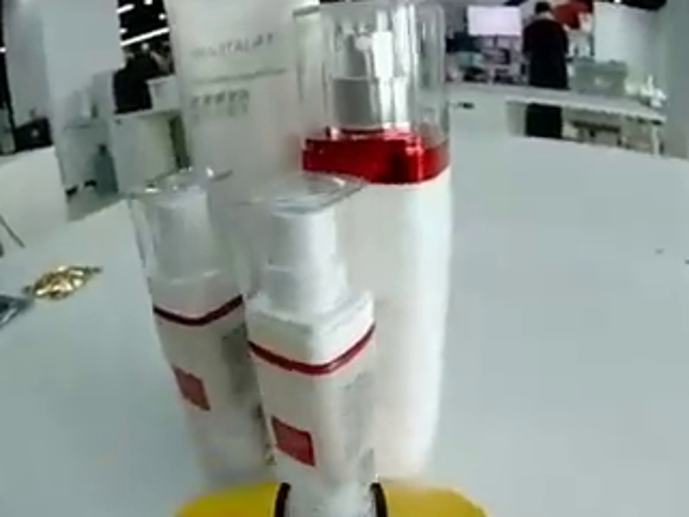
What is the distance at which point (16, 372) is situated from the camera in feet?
0.786

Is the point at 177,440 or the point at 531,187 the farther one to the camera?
the point at 531,187

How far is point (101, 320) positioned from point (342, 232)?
0.263 m

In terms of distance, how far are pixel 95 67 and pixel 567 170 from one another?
177.41 inches

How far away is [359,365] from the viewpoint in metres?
0.118

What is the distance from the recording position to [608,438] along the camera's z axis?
0.560ft

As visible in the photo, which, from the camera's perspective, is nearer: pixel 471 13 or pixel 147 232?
pixel 147 232

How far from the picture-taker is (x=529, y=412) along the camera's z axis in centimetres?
19.4

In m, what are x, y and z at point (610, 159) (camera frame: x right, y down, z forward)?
(0.487, -0.187, 0.718)

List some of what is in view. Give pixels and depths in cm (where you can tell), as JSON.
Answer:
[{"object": "red band", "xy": [380, 159]}, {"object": "white tube", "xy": [243, 56], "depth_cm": 13.1}]

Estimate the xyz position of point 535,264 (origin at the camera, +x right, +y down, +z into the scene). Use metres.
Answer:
(0.153, 0.004, 0.341)

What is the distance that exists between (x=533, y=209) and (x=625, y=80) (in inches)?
154.32

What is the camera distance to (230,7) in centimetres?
12.8

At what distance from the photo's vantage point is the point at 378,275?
117 mm

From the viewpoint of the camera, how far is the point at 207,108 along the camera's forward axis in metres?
0.138

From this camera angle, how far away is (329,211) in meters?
0.104

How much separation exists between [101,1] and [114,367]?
193.18 inches

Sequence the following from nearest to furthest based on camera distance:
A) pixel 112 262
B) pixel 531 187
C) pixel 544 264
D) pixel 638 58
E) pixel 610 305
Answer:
1. pixel 610 305
2. pixel 544 264
3. pixel 112 262
4. pixel 531 187
5. pixel 638 58
